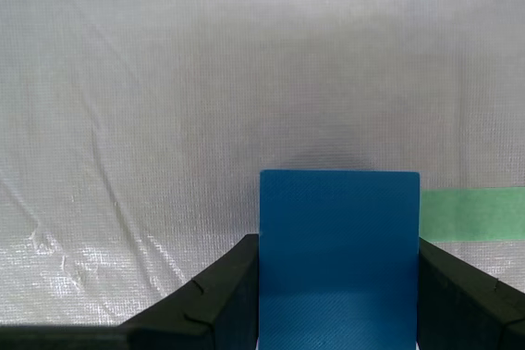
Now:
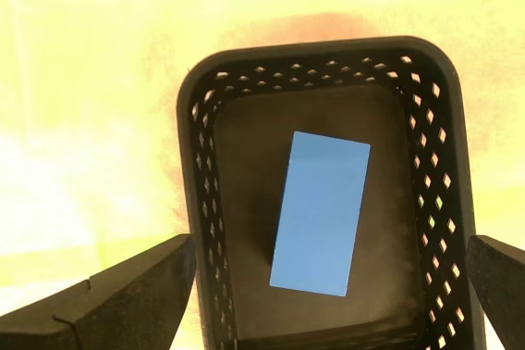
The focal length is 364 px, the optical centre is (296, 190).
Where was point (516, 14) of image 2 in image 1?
out of view
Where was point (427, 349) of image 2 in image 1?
out of view
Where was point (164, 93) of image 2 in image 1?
out of view
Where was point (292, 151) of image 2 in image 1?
out of view
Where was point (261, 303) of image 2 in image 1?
out of view
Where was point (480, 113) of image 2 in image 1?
out of view
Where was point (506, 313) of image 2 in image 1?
on the gripper
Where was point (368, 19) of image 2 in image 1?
out of view
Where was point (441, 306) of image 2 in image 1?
out of view
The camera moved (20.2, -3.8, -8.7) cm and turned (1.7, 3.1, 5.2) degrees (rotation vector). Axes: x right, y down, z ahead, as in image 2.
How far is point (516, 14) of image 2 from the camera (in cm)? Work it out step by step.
In image 1: out of view, so can't triangulate
Estimated depth ≈ 23.5 cm
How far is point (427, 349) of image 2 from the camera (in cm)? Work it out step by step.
In image 1: out of view, so can't triangulate
Estimated depth ≈ 22.4 cm
